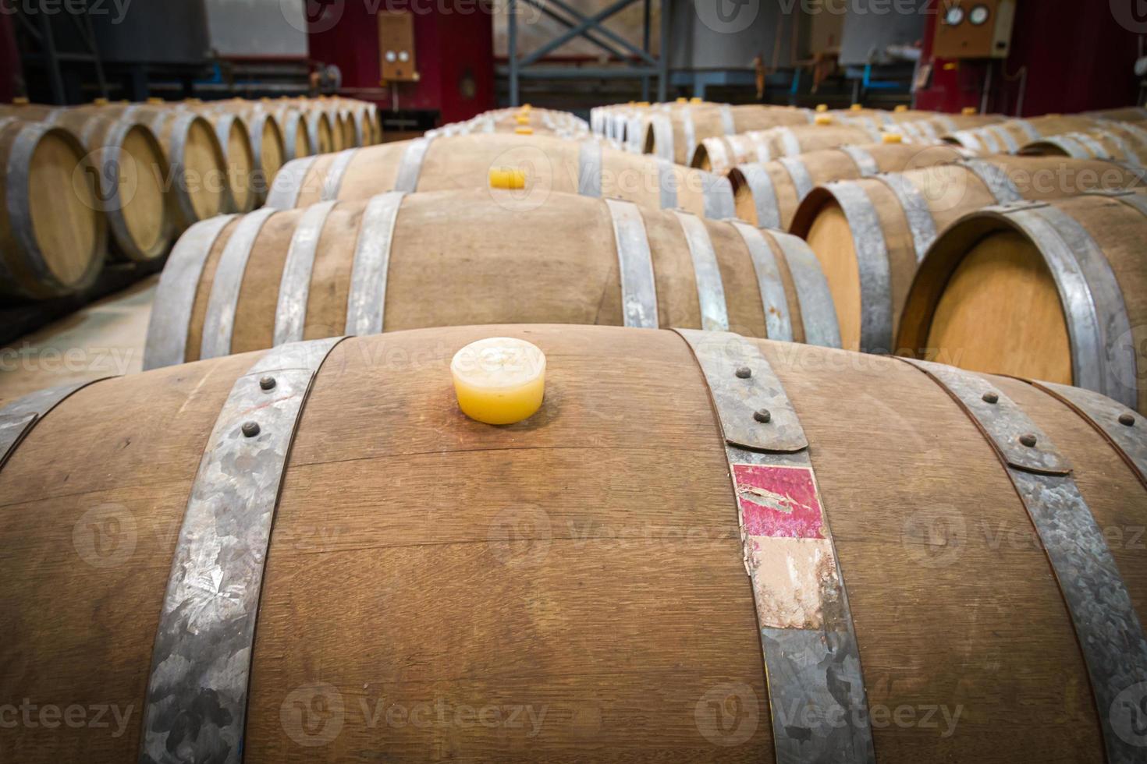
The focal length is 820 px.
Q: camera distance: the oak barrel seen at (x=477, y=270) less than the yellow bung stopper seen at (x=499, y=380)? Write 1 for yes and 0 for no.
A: 0
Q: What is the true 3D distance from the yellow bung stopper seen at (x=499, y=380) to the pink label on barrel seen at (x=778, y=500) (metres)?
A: Around 0.229 metres.
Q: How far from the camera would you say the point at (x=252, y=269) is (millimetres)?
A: Roughly 1115 millimetres from the viewpoint.
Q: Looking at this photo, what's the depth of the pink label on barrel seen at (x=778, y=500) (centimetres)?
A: Maybe 60.7 centimetres.
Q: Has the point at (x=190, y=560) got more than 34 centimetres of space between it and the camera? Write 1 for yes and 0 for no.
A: 1
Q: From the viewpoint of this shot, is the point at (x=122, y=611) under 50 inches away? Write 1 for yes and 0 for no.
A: 1
